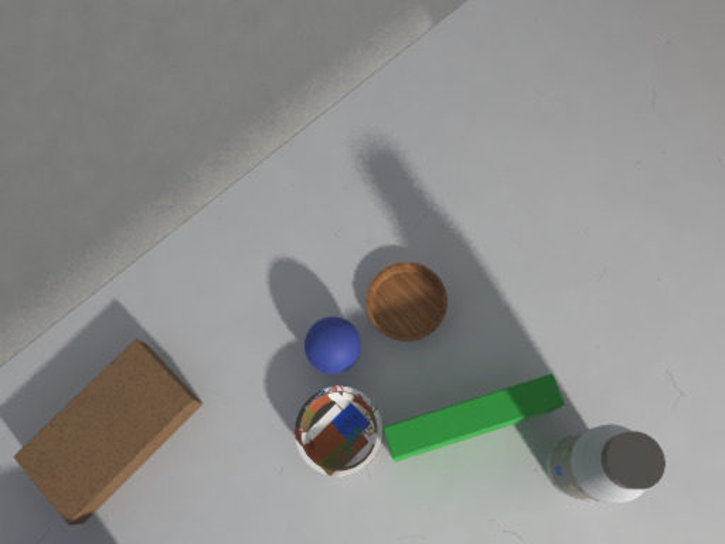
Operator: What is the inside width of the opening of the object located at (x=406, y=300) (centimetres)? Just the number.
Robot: 5.8
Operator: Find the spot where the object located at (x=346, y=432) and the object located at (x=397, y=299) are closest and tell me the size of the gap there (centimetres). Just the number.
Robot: 4.9
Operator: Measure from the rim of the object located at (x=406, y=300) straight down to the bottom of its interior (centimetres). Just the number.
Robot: 0.8
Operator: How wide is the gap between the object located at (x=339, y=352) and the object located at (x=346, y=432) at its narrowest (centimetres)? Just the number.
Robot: 1.0
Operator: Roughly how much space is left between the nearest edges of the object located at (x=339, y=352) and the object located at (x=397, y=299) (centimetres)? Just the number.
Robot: 1.5
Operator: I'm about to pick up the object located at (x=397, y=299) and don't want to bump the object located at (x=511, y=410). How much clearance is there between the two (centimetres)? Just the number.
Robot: 5.8
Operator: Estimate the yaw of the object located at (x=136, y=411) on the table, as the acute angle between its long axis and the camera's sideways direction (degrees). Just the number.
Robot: 46
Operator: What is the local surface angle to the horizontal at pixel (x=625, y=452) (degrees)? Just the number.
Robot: 0
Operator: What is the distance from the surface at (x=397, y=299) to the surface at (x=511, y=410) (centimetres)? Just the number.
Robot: 13.0
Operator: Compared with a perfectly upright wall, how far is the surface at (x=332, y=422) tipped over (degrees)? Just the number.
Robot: 90
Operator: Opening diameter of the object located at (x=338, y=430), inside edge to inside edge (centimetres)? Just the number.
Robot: 5.6
